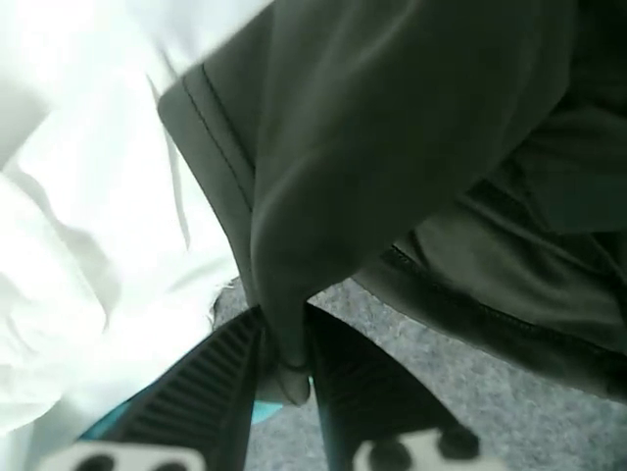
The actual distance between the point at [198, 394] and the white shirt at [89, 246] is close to 8.9 cm.
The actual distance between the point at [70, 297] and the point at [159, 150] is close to 6.6 cm.
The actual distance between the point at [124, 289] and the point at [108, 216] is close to 2.9 cm.
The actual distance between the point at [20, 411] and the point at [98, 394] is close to 3.0 cm.
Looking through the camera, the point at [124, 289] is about 16.6 cm away.
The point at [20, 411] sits 18.0 cm from the camera.
